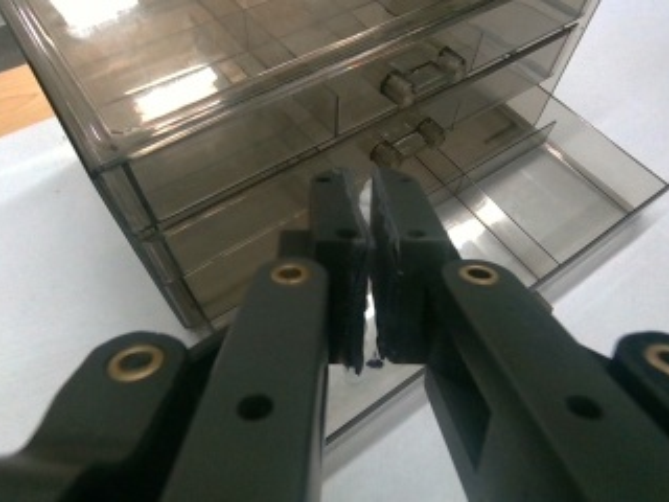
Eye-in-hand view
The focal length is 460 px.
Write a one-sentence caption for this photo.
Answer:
A black robot gripper reaches toward a see-through plastic organizer with a compartment pulled open.
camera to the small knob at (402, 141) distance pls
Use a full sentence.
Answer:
Along the camera's viewing axis, the small knob at (402, 141) is 19.4 cm out.
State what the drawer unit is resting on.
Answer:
a white surface
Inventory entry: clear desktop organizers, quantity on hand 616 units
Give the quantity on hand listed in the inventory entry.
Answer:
616 units
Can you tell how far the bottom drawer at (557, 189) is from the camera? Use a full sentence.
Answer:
From the viewpoint of this photo, the bottom drawer at (557, 189) is 25.4 cm away.
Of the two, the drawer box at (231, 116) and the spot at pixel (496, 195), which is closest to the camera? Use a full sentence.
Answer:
Looking at the drawer box at (231, 116) and the spot at pixel (496, 195), the camera sits closer to the drawer box at (231, 116).
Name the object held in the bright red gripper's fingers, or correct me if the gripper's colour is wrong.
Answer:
The gripper is black, not red.
